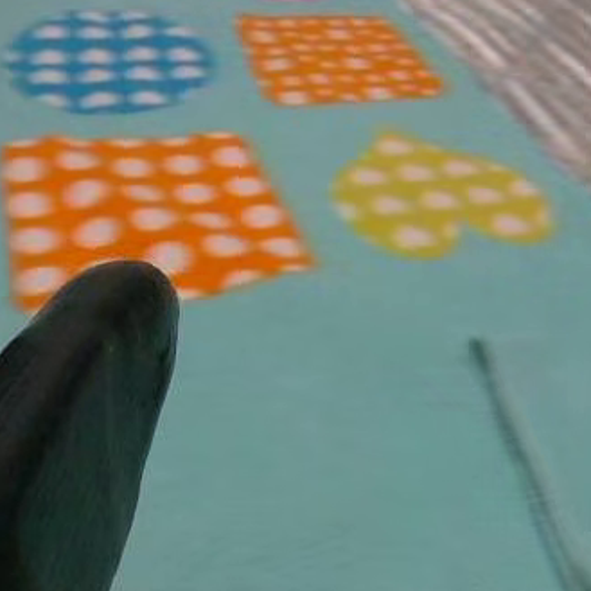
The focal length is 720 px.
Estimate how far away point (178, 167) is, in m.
0.408
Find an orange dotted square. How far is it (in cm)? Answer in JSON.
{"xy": [187, 205], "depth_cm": 38.2}
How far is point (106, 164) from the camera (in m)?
0.396
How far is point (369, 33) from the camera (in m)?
0.592
